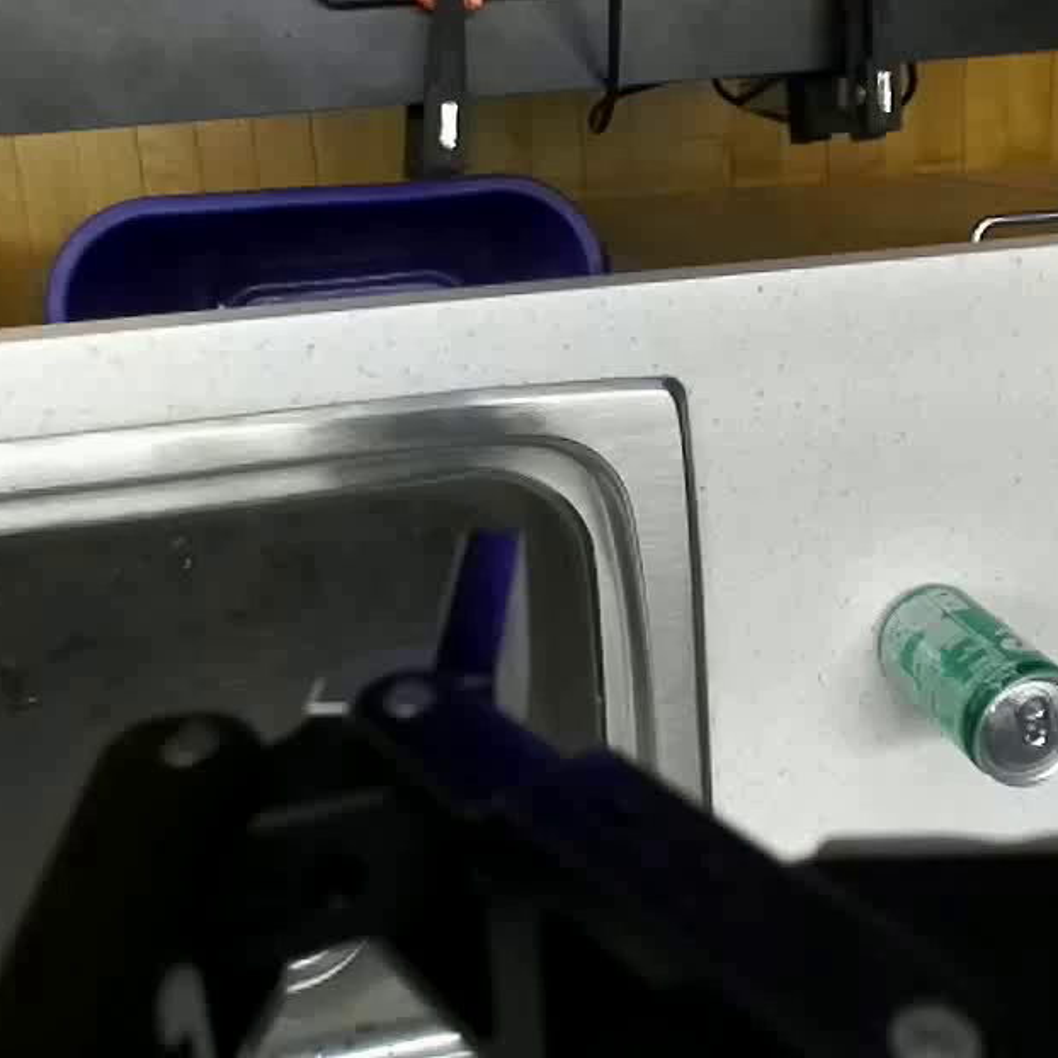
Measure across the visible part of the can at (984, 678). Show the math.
Physical size: about 5.3 cm
Opposite edges: (938, 726), (1022, 639)
Size in pixels = sqrt((1022 - 938)^2 + (726 - 639)^2) = 121 px
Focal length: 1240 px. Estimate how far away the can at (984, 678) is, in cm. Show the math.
Depth = focal length * physical size / size in pixels = 1240 * 5.3 / 121 = 54.3 cm
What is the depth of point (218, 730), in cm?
11.0
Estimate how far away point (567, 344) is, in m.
0.55
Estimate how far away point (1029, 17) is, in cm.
59.7
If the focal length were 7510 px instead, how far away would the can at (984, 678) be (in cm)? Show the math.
Depth = focal length * physical size / size in pixels = 7510 * 5.3 / 121 = 329.0 cm
